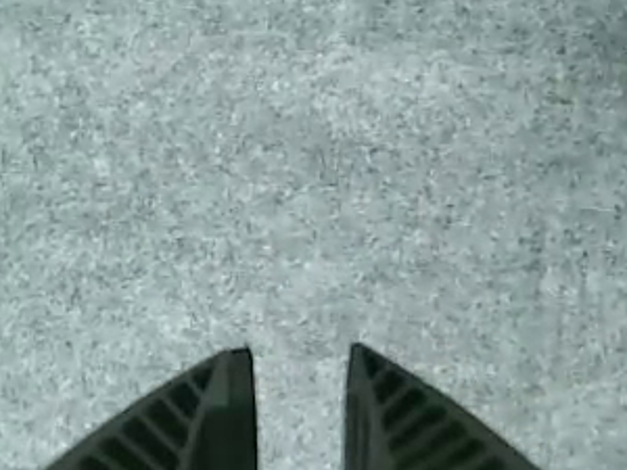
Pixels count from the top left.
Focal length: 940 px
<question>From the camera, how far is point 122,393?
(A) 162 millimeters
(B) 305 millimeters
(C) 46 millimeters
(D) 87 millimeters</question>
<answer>B</answer>
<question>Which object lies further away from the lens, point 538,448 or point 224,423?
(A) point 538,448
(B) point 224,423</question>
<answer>A</answer>
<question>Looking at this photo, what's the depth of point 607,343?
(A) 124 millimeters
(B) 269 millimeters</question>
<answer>B</answer>
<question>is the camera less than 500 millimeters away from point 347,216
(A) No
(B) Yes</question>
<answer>B</answer>
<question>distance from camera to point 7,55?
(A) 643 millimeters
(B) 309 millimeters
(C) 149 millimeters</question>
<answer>B</answer>
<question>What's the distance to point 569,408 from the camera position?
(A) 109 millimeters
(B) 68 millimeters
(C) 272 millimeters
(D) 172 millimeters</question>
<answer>C</answer>
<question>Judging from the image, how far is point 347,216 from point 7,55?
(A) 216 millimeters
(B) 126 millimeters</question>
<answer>B</answer>
